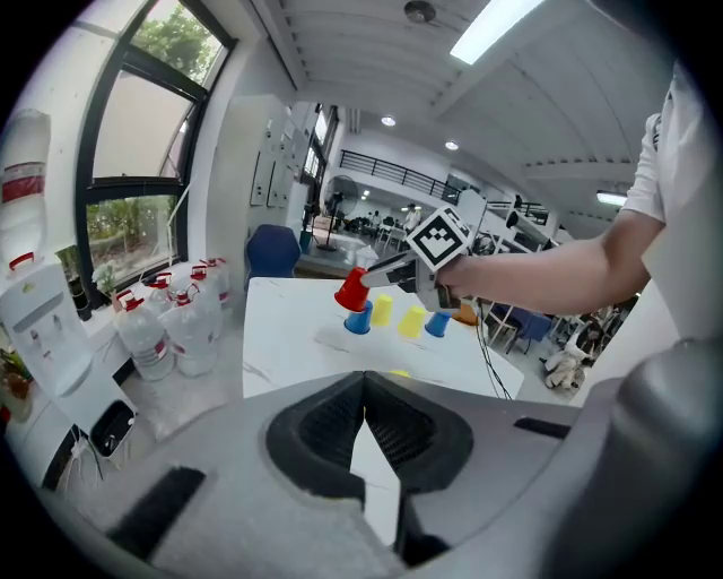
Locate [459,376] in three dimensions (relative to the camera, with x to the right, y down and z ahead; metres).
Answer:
(0.245, 0.220, 0.365)

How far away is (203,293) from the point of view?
845 millimetres

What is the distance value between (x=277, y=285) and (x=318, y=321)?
227 millimetres

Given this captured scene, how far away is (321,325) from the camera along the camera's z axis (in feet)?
1.40

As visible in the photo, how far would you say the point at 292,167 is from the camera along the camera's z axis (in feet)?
5.28

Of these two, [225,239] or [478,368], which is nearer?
[478,368]

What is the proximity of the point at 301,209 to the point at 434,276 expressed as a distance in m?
2.57

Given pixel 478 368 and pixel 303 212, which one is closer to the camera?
pixel 478 368

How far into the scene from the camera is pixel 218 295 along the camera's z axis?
3.614 feet

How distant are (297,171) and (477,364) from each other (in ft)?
8.15

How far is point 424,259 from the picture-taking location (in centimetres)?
23.4

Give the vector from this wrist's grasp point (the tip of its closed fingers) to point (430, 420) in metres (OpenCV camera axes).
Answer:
(0.020, -0.001, -0.055)

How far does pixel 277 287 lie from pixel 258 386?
36.2cm

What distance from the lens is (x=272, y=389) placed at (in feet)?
0.78

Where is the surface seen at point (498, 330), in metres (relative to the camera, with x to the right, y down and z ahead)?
(1.766, 0.548, 1.812)

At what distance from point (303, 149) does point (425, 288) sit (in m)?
2.40

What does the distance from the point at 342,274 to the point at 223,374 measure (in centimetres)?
196.7

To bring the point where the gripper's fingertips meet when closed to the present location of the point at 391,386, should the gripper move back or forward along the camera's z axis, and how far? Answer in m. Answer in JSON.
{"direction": "back", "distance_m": 0.025}

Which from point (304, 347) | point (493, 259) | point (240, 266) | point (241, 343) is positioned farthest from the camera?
point (240, 266)

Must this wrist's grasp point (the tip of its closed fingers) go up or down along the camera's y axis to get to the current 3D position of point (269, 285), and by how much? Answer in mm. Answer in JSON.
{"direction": "up", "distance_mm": 62}

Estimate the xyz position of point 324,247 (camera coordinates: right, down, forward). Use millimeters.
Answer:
(-744, -842, 3396)

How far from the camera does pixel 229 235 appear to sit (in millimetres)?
1170

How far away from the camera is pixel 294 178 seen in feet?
5.85

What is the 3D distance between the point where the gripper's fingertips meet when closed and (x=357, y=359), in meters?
0.26

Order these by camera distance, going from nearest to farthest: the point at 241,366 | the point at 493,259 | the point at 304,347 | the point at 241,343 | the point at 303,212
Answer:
the point at 493,259, the point at 304,347, the point at 241,366, the point at 241,343, the point at 303,212

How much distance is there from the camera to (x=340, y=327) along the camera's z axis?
441 millimetres

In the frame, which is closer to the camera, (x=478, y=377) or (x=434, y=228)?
(x=434, y=228)
